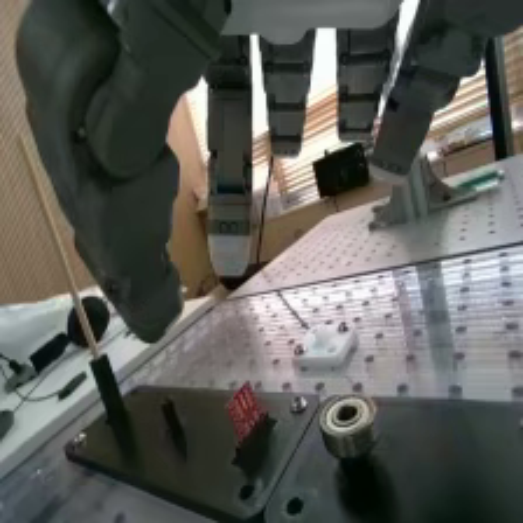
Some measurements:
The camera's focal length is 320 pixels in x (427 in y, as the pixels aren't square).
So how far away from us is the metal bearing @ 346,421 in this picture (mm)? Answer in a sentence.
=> Measured from the camera, the metal bearing @ 346,421 is 139 mm away.
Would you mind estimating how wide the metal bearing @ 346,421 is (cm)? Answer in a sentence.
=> The width across the metal bearing @ 346,421 works out to 2.0 cm.
